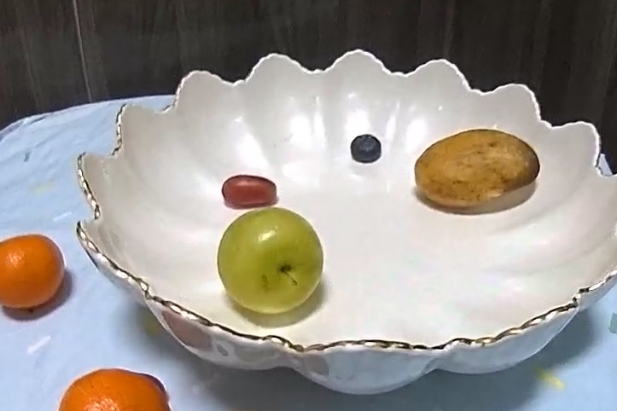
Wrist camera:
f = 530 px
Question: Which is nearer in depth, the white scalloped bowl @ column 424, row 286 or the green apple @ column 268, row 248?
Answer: green apple

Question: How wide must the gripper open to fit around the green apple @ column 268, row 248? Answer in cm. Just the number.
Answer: 4.7

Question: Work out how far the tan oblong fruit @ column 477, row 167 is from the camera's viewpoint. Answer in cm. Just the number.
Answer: 29.6

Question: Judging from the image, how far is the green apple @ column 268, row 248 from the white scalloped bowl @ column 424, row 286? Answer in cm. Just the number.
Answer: 8.7

